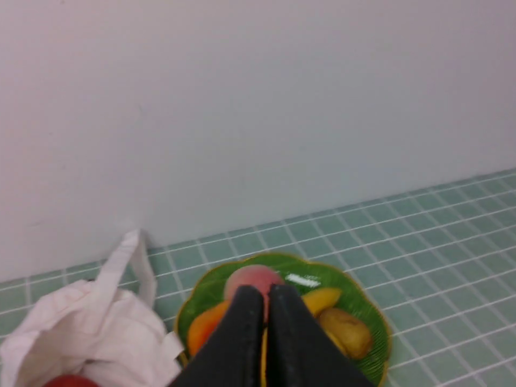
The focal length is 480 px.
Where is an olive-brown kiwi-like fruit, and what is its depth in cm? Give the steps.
Pixel: (346, 332)
Edges: (328, 308), (367, 354)
Apparent span = sqrt((367 - 328)^2 + (354 - 308)^2) = 60 px
Physical span ≈ 6.7 cm
Distance from the camera = focal length * physical span / apparent span = 480 * 6.7 / 60 = 53.6 cm
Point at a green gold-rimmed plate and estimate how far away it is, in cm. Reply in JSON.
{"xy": [378, 328], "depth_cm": 58.5}
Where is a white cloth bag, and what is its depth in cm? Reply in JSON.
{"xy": [88, 322], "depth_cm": 52.5}
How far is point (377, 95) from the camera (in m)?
0.690
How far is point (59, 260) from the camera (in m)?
0.671
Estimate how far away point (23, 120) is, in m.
0.525
